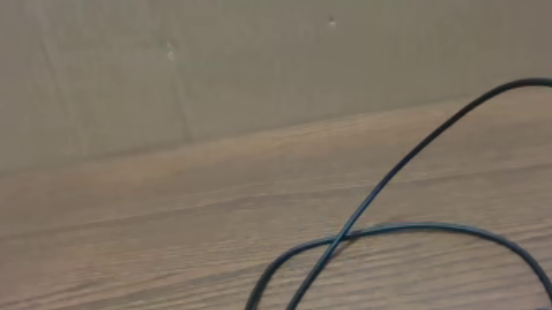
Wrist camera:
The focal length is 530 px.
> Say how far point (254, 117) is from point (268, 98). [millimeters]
31 millimeters
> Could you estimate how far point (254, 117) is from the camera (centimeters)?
64.6 centimeters
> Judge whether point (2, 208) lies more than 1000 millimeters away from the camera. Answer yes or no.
No
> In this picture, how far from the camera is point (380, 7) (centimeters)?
58.0 centimeters
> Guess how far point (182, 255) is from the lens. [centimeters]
44.8 centimeters
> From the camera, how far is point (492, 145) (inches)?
20.0 inches
